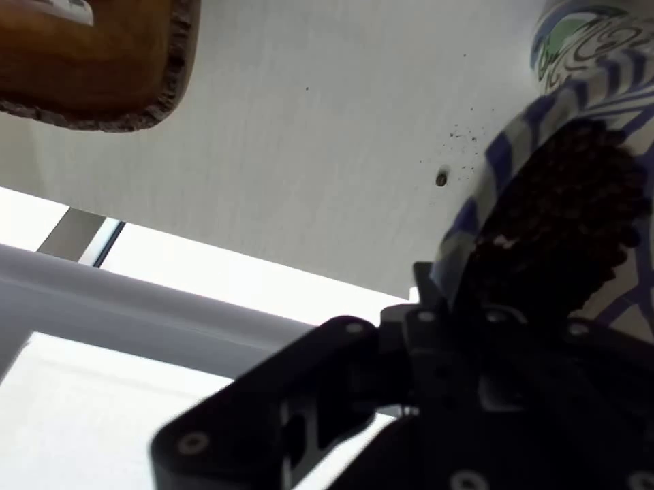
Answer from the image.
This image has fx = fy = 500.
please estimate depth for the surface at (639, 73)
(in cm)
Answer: 14.4 centimetres
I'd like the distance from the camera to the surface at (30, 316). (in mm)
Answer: 497 millimetres
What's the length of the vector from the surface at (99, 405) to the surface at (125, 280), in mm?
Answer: 138 millimetres
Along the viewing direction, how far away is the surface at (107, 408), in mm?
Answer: 468 millimetres
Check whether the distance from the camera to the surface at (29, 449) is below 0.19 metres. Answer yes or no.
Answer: no
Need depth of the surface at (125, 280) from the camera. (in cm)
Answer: 55.1 centimetres
